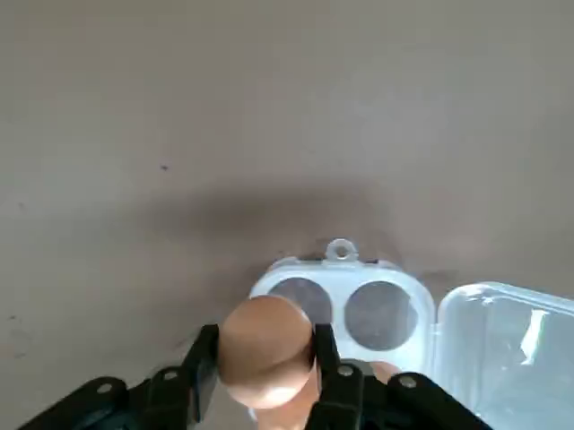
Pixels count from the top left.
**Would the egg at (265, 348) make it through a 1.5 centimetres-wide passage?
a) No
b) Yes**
a

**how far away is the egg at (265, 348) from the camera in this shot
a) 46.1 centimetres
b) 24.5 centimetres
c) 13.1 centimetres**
c

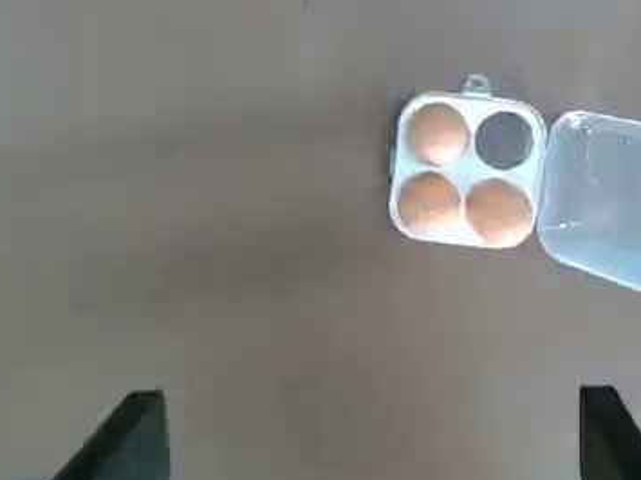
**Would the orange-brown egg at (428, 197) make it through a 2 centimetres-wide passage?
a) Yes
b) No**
b

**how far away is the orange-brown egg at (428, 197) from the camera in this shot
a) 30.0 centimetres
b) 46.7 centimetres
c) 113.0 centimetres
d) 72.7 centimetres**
b

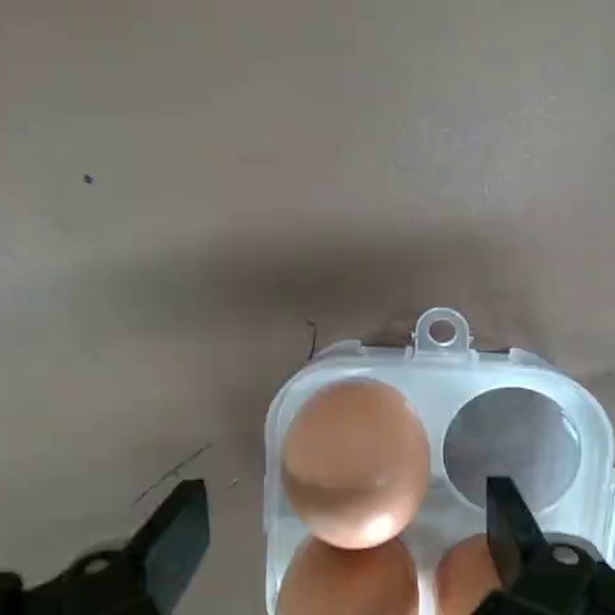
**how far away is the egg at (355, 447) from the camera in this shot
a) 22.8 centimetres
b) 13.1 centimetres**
b

